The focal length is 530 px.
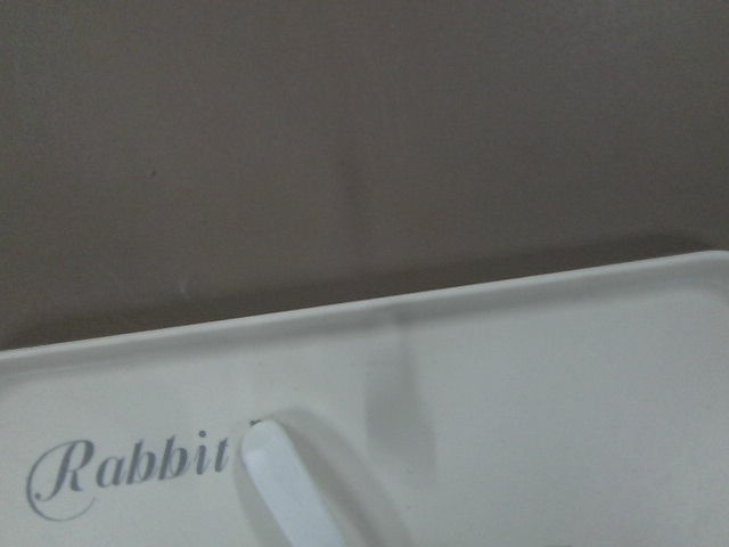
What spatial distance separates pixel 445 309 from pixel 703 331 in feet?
0.30

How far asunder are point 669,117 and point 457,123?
0.07 m

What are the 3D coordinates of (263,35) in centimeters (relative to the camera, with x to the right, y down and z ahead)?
(-3.6, -8.5, 18.7)

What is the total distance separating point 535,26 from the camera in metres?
0.19

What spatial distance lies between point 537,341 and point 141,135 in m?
0.16

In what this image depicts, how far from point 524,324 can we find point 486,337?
0.01 metres

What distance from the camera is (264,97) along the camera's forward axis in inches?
7.37

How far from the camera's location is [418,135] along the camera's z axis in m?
0.19

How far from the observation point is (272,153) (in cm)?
18.7

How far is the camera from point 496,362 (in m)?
0.18

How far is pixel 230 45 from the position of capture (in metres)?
0.19

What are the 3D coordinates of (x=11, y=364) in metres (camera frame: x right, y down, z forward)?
(-0.122, 0.030, 0.182)

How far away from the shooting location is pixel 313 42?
0.615ft

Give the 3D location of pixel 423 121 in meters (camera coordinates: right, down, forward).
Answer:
(0.020, -0.055, 0.187)

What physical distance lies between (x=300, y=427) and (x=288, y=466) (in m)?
0.01

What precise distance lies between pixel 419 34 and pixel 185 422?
15.9cm

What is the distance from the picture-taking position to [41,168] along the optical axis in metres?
0.19

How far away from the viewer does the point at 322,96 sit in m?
0.19
